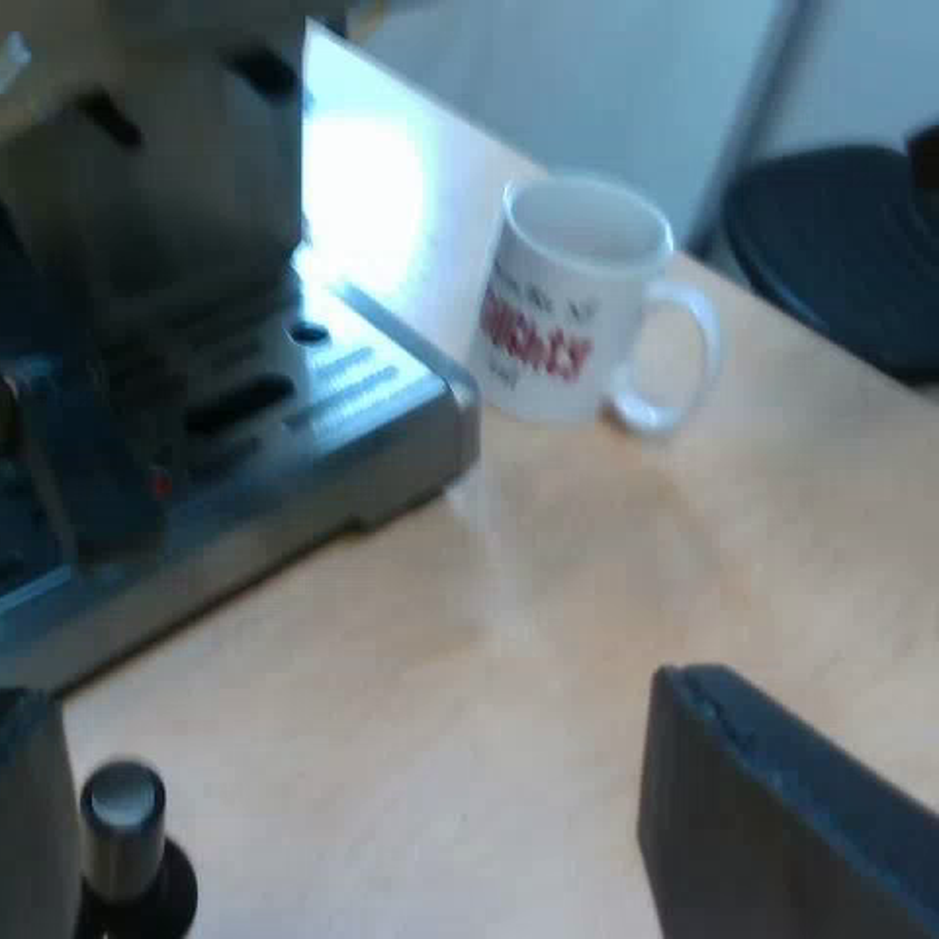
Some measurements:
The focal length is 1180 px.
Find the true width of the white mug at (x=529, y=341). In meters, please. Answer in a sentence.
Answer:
Side to side, the width of the white mug at (x=529, y=341) is about 0.10 m.
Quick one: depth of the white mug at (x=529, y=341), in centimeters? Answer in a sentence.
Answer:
In camera coordinates, the white mug at (x=529, y=341) has a depth of 56 cm.
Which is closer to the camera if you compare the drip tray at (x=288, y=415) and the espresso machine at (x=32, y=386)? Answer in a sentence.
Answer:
Looking at the drip tray at (x=288, y=415) and the espresso machine at (x=32, y=386), what sits nearer the lens is the espresso machine.
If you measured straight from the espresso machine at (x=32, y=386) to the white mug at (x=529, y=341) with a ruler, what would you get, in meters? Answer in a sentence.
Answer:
The estimated distance from the white mug at (x=529, y=341) to the espresso machine at (x=32, y=386) is 0.34 m.
